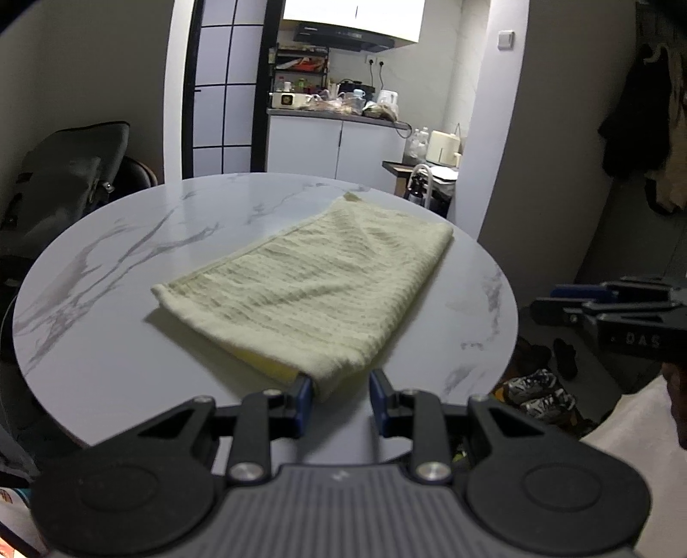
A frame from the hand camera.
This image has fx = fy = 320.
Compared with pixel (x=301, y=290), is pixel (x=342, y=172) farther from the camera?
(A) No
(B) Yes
(B) Yes
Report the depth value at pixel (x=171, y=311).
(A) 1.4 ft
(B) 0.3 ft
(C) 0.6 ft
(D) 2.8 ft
(C) 0.6 ft
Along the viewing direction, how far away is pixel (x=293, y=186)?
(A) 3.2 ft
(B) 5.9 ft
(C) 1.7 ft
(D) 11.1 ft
(C) 1.7 ft
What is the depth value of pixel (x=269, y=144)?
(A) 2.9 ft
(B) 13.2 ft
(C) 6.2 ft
(C) 6.2 ft
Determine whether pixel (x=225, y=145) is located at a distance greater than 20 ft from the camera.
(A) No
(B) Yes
(A) No
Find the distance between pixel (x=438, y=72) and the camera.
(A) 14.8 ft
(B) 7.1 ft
(B) 7.1 ft
